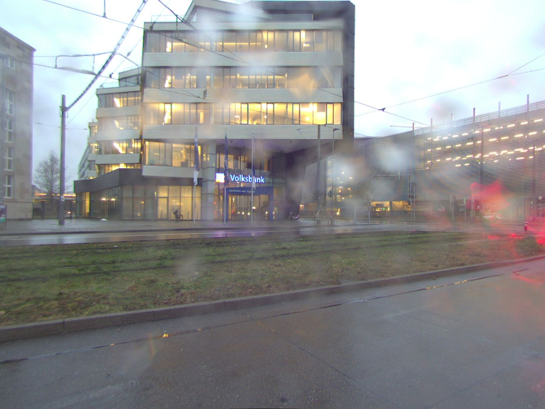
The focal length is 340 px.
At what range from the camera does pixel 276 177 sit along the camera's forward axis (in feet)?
141

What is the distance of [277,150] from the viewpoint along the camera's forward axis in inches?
1696

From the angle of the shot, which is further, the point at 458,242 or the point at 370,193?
the point at 370,193

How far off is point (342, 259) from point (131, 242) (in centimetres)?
823

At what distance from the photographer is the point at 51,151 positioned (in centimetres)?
7216

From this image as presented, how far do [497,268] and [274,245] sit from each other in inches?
256

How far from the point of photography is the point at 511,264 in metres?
9.39

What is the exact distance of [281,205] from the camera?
43287mm

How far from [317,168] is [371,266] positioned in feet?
78.2

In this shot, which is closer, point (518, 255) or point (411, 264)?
point (411, 264)

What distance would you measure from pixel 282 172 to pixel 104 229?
95.1ft

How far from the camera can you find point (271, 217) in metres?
39.0

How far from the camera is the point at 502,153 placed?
245ft

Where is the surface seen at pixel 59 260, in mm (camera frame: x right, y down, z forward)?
(-5304, 1335, 8236)

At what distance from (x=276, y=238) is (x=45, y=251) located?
8697 millimetres

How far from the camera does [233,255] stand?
9.24m

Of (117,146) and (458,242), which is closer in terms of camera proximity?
(458,242)

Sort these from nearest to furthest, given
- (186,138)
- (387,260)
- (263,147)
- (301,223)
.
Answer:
(387,260), (301,223), (186,138), (263,147)

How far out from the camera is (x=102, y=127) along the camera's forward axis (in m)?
55.2

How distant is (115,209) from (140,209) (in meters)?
3.13

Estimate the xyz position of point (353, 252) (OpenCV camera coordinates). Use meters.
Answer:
(2.39, 1.36, 9.95)

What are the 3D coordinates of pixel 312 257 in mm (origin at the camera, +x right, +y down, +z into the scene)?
(1065, 1354, 8936)

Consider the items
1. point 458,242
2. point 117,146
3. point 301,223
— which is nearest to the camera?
point 458,242
